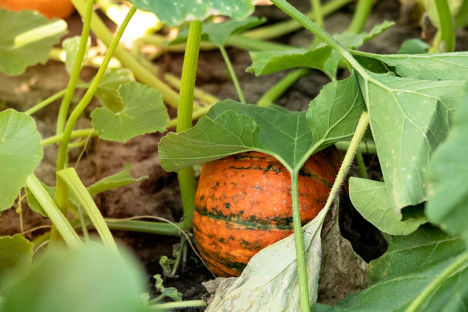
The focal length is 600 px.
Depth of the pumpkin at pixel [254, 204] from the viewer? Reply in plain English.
69.1 cm.

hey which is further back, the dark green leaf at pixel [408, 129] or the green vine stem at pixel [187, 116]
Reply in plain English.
the green vine stem

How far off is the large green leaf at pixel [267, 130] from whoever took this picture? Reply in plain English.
It's roughly 71.3 cm from the lens.

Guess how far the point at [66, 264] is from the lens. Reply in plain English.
Maybe 44.4 cm.

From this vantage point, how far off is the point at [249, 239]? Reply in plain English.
The point at [249, 239] sits about 69.3 cm away.

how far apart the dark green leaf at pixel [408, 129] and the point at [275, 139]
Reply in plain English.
It comes to 17.3 cm.

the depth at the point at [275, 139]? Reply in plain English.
The point at [275, 139] sits about 70.1 cm away.

